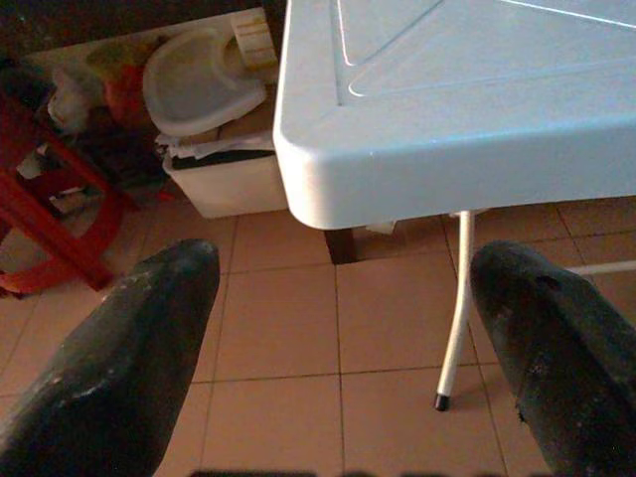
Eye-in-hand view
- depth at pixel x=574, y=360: 6.3 cm
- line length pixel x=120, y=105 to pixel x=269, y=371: 80.9 cm
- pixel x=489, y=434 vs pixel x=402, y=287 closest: pixel x=489, y=434
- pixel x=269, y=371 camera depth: 85.0 cm
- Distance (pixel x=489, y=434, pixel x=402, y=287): 32.1 cm
